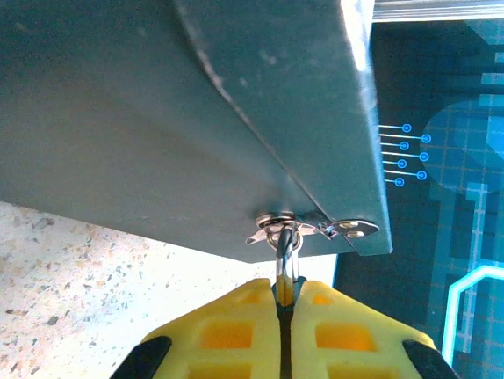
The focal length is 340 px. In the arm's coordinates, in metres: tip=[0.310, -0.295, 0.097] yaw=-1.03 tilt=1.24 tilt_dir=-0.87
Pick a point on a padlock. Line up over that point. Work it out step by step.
Padlock: at (285, 265)
Going straight down, the gripper lands at: (62, 245)
Gap right in the picture ≈ -0.003 m
Gap up in the picture ≈ 0.013 m (measured parallel to the ground, though from here the point appears below the landing spot)
Picture right, in the arm's axes = (cos(yaw), sin(yaw)) = (cos(-1.03), sin(-1.03)) = (0.515, -0.857)
Picture up, in the arm's axes = (-sin(yaw), cos(yaw)) = (0.857, 0.515)
Move = gap right × picture right + gap up × picture up = -0.003 × (0.515, -0.857) + 0.013 × (0.857, 0.515) = (0.010, 0.009) m
Goal = tip + move = (0.310, -0.295) + (0.010, 0.009) = (0.320, -0.286) m
Distance to move = √(0.010² + 0.009²) = 0.013 m
Lined up before moving (within 0.02 m)? 0.013 < 0.02, so yes
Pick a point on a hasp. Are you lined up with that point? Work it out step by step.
Hasp: at (290, 223)
Going straight down, the gripper lands at: (62, 245)
Gap right in the picture ≈ 0.009 m
Gap up in the picture ≈ 0.019 m
Picture right, in the arm's axes = (cos(yaw), sin(yaw)) = (cos(-1.03), sin(-1.03)) = (0.515, -0.857)
Picture up, in the arm's axes = (-sin(yaw), cos(yaw)) = (0.857, 0.515)
Move = gap right × picture right + gap up × picture up = 0.009 × (0.515, -0.857) + 0.019 × (0.857, 0.515) = (0.021, 0.002) m
Goal = tip + move = (0.310, -0.295) + (0.021, 0.002) = (0.331, -0.293) m
Distance to move = √(0.021² + 0.002²) = 0.021 m
Lined up (within 0.02 m)? 0.021 ≥ 0.02, so no
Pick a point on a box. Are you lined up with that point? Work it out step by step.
Box: at (176, 96)
Going straight down, the gripper lands at: (62, 245)
Gap right in the picture ≈ -0.031 m (measured parallel to the ground, though from here the point appears right of the landing spot)
Gap up in the picture ≈ 0.057 m
Picture right, in the arm's axes = (cos(yaw), sin(yaw)) = (cos(-1.03), sin(-1.03)) = (0.515, -0.857)
Picture up, in the arm's axes = (-sin(yaw), cos(yaw)) = (0.857, 0.515)
Move = gap right × picture right + gap up × picture up = -0.031 × (0.515, -0.857) + 0.057 × (0.857, 0.515) = (0.033, 0.056) m
Goal = tip + move = (0.310, -0.295) + (0.033, 0.056) = (0.343, -0.239) m
Distance to move = √(0.033² + 0.056²) = 0.065 m
Lined up (within 0.02 m)? 0.065 ≥ 0.02, so no
